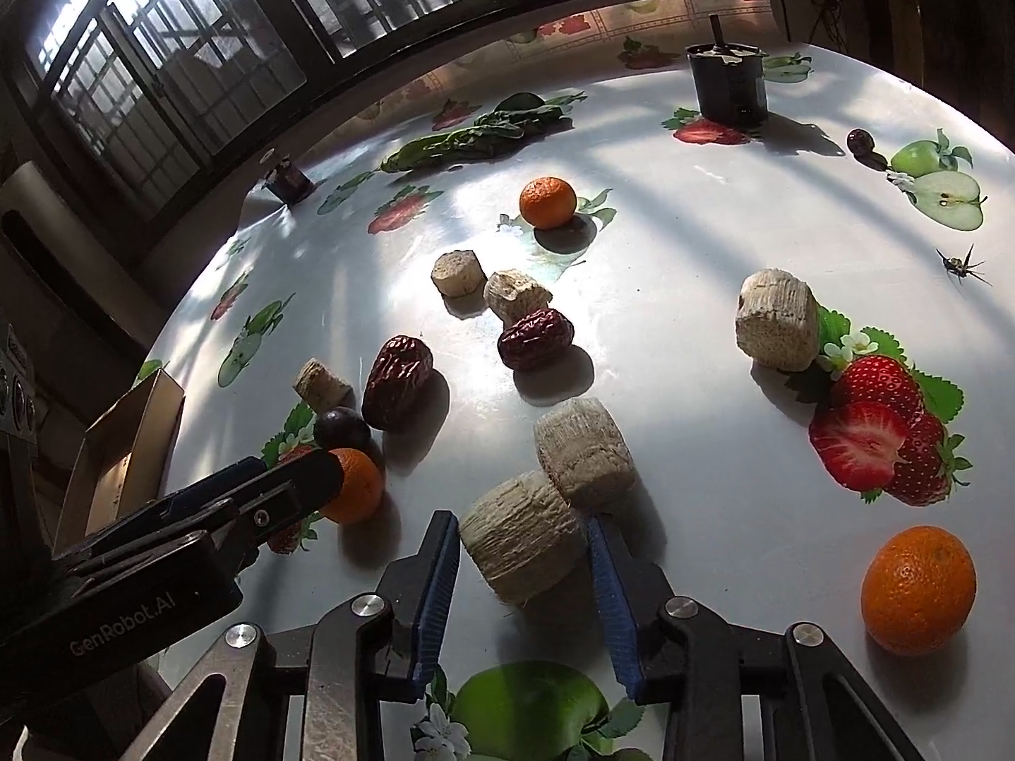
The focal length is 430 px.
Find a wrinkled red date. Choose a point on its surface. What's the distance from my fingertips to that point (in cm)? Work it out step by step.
Where the fingertips would meet: pixel (522, 529), depth ≈ 12.9 cm
Wrinkled red date: pixel (402, 367), depth ≈ 18.2 cm
Ahead = object depth − fingertip depth = 18.2 − 12.9 = 5.3 cm
Right of the fingertips ≈ -5.1 cm
Down from the fingertips ≈ -5.5 cm
Total distance = √(ahead² + right² + down²) = √(5.3² + (-5.1)² + (-5.5)²) = 9.2 cm
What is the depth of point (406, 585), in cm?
8.2
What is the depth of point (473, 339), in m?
0.204
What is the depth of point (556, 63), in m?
0.427
